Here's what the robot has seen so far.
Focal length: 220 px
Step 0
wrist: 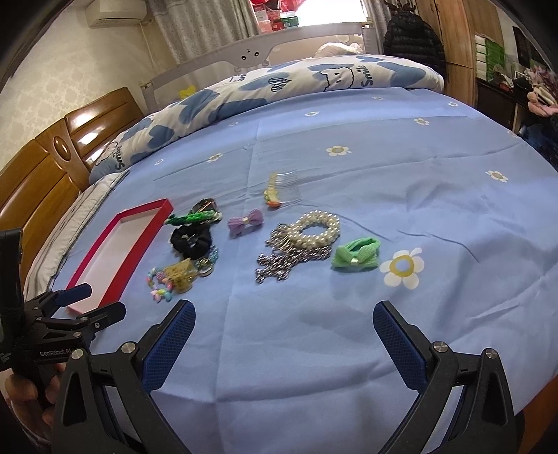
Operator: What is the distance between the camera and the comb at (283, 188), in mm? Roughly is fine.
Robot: The picture puts the comb at (283, 188) at a depth of 369 millimeters.
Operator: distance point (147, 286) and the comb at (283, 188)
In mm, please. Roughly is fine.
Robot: Measured in 3D, the distance from point (147, 286) to the comb at (283, 188) is 281 millimeters.
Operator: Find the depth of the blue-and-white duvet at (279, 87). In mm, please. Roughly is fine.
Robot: By my estimate, the blue-and-white duvet at (279, 87) is 775 millimeters from the camera.
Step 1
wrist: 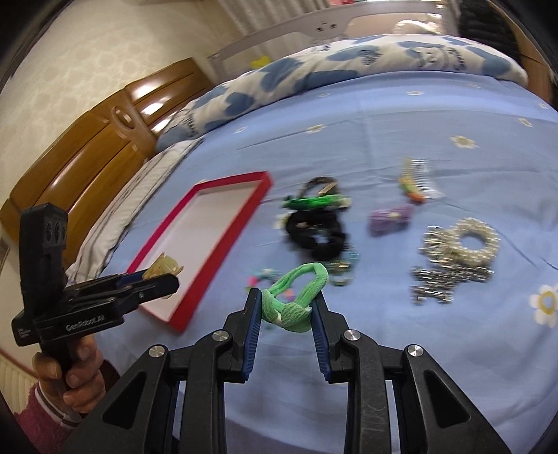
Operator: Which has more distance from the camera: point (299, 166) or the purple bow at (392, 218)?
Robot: Of the two, the purple bow at (392, 218) and point (299, 166), the farther is point (299, 166).
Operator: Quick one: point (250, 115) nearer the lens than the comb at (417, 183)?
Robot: no
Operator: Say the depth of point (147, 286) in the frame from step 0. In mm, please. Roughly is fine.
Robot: The distance between the lens and point (147, 286) in the frame from step 0 is 283 millimeters.
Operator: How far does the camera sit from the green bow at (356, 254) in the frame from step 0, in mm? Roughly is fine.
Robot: Relative to the camera, the green bow at (356, 254) in the frame from step 0 sits at a depth of 211 millimeters.
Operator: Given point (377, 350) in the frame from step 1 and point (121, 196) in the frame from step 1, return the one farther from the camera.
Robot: Comparing point (377, 350) in the frame from step 1 with point (121, 196) in the frame from step 1, the object at greater depth is point (121, 196) in the frame from step 1.
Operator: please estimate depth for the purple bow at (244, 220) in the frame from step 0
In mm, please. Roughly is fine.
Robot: The range from the camera to the purple bow at (244, 220) in the frame from step 0 is 296 millimeters.
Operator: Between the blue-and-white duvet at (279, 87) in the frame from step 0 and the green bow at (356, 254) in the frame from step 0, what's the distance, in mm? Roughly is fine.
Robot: A straight line from the blue-and-white duvet at (279, 87) in the frame from step 0 to the green bow at (356, 254) in the frame from step 0 would be 894 millimeters long.
